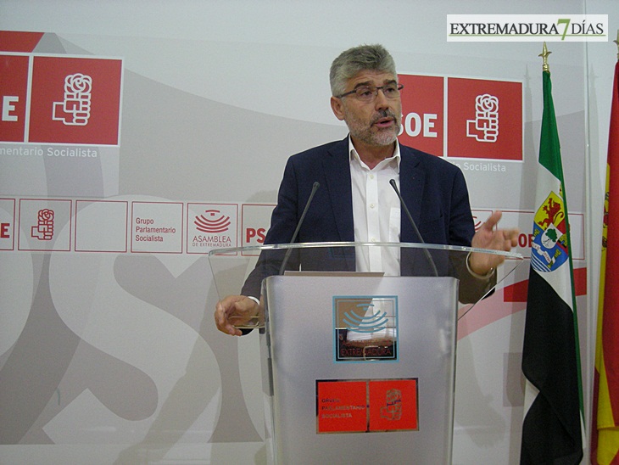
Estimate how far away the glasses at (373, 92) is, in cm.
196.5
